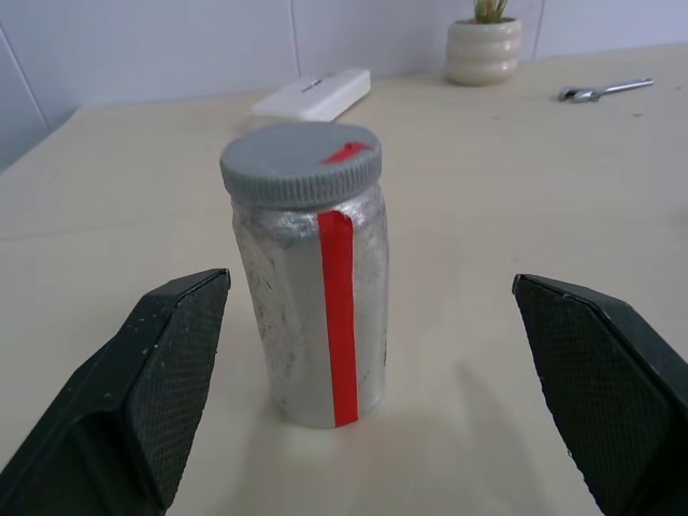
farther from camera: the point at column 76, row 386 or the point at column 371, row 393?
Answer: The point at column 371, row 393.
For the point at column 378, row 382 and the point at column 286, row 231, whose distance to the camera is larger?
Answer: The point at column 378, row 382.
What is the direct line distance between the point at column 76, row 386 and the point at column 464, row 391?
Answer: 15.5 centimeters.
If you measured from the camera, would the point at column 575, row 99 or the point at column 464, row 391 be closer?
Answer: The point at column 464, row 391.
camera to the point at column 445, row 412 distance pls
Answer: 17.4 centimeters.
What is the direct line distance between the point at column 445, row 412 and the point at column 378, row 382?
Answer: 3.2 centimeters.
